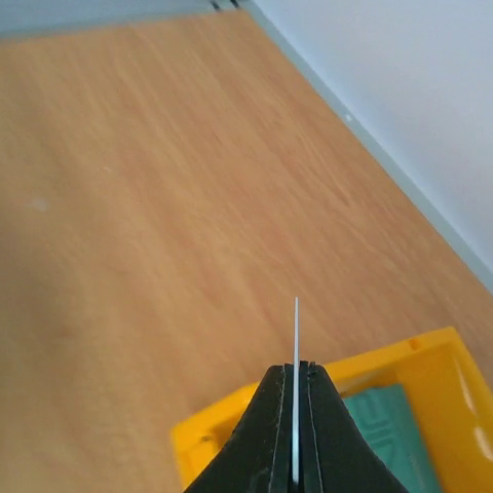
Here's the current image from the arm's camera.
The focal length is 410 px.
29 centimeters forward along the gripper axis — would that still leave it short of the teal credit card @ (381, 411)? No.
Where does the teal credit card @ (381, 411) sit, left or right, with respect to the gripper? Right.
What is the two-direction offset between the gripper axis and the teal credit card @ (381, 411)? Right 5.9 centimeters, then down 15.2 centimeters.
